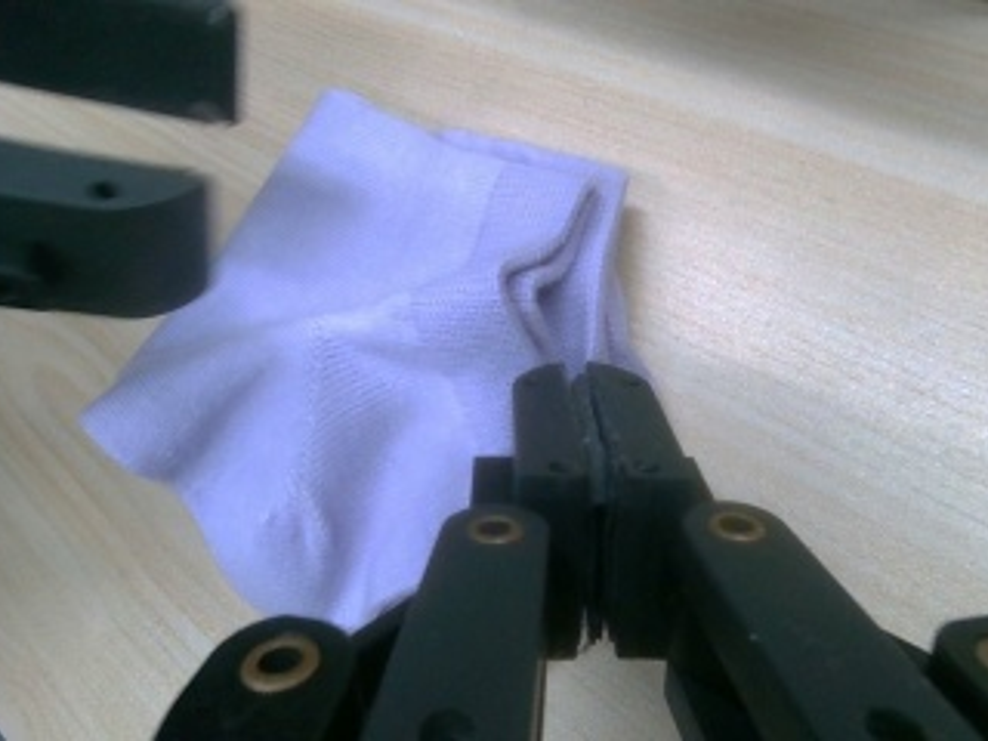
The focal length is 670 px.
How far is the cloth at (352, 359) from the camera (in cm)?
11.0
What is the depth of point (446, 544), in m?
0.063
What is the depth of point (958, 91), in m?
0.117
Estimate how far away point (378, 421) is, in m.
0.102
